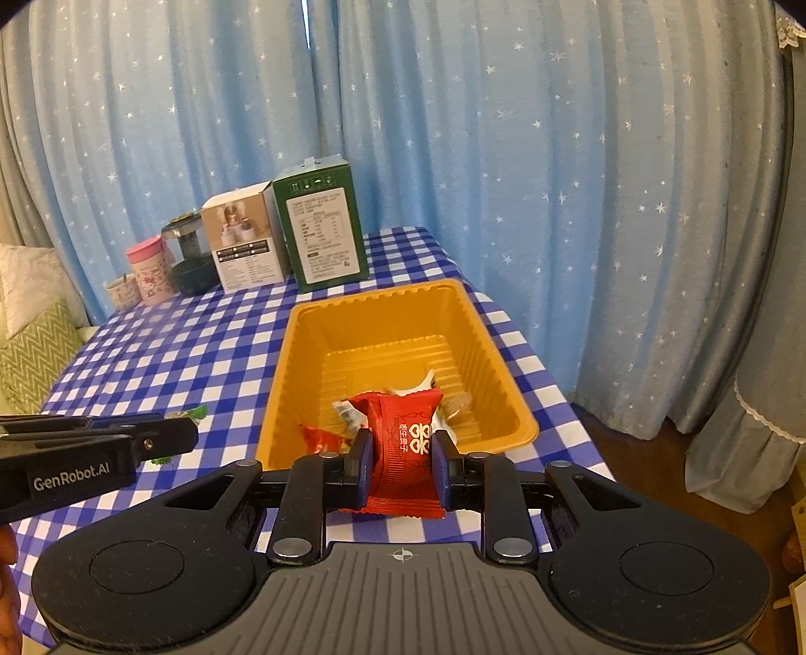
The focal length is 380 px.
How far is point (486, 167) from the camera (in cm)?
79.0
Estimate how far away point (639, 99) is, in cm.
58.9
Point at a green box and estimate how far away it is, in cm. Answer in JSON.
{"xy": [315, 194], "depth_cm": 54.0}
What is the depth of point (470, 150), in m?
0.775
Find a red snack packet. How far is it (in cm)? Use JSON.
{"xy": [401, 489], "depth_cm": 13.6}
